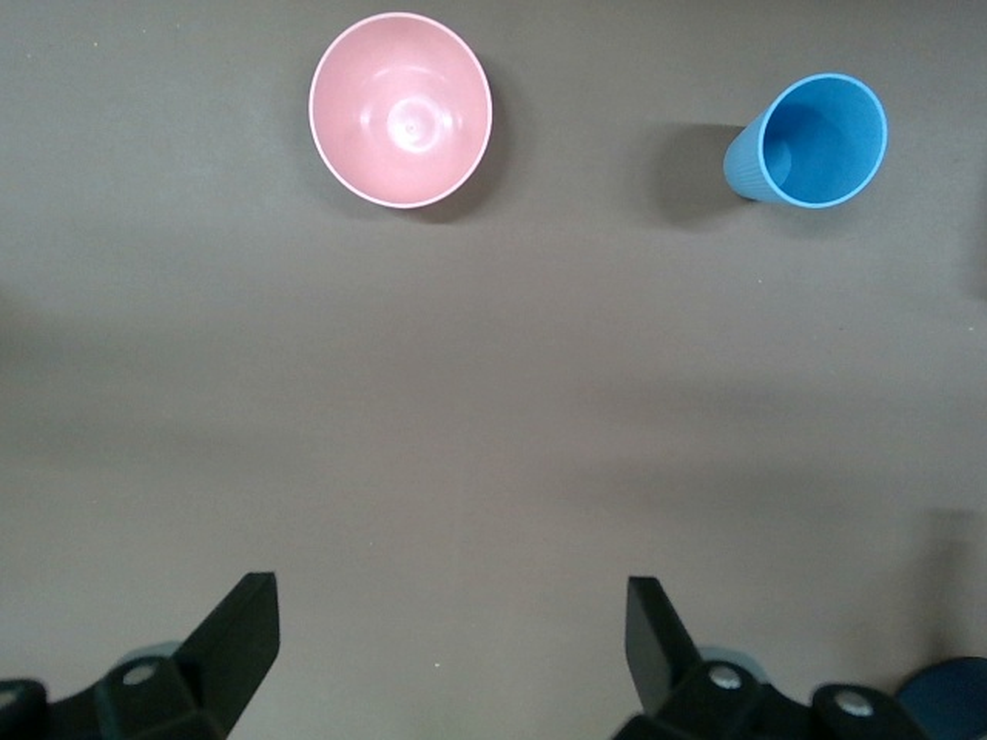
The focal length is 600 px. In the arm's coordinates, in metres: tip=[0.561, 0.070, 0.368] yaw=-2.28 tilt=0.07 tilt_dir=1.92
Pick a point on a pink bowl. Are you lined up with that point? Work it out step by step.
Pink bowl: at (398, 99)
Spot straight below the gripper: (495, 364)
Error right in the image ≈ -0.074 m
Error up in the image ≈ 0.218 m
Image right, in the arm's axes = (cos(yaw), sin(yaw)) = (cos(-2.28), sin(-2.28)) = (-0.651, -0.759)
Image up, in the arm's axes = (-sin(yaw), cos(yaw)) = (0.759, -0.651)
Move = error right × image right + error up × image up = -0.074 × (-0.651, -0.759) + 0.218 × (0.759, -0.651) = (0.214, -0.086) m
Goal = tip + move = (0.561, 0.070) + (0.214, -0.086) = (0.775, -0.016) m
Distance to move = √(0.214² + (-0.086)²) = 0.231 m
Lined up (within 0.02 m)? 0.231 ≥ 0.02, so no
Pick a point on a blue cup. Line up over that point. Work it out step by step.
Blue cup: at (810, 153)
Spot straight below the gripper: (495, 364)
Error right in the image ≈ 0.244 m
Error up in the image ≈ 0.169 m
Image right, in the arm's axes = (cos(yaw), sin(yaw)) = (cos(-2.28), sin(-2.28)) = (-0.651, -0.759)
Image up, in the arm's axes = (-sin(yaw), cos(yaw)) = (0.759, -0.651)
Move = error right × image right + error up × image up = 0.244 × (-0.651, -0.759) + 0.169 × (0.759, -0.651) = (-0.031, -0.295) m
Goal = tip + move = (0.561, 0.070) + (-0.031, -0.295) = (0.530, -0.225) m
Distance to move = √((-0.031)² + (-0.295)²) = 0.297 m
Lined up before moving (within 0.02 m)? 0.297 ≥ 0.02, so no
